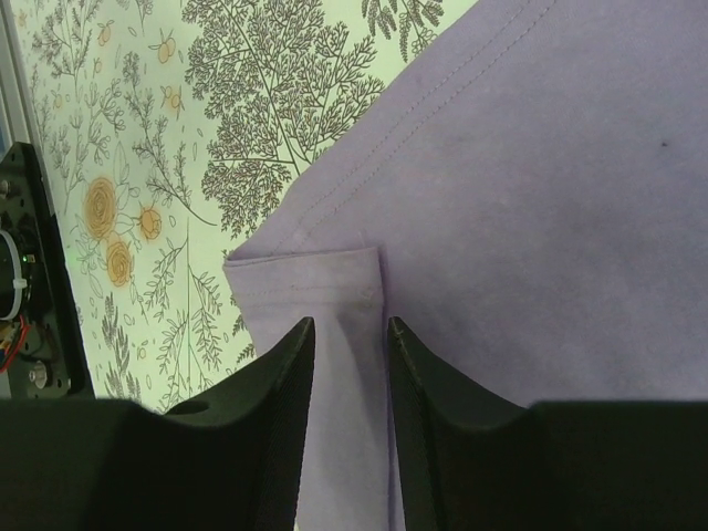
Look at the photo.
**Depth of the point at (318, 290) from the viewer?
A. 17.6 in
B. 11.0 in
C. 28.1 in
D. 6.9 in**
D

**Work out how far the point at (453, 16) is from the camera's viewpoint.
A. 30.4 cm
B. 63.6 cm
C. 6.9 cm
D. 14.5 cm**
D

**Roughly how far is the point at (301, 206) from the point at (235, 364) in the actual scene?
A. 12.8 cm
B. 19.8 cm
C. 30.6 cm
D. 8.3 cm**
D

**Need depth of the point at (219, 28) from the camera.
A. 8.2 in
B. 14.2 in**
A

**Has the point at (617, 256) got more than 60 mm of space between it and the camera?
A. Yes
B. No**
A

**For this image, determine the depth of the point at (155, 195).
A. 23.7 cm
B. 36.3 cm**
A

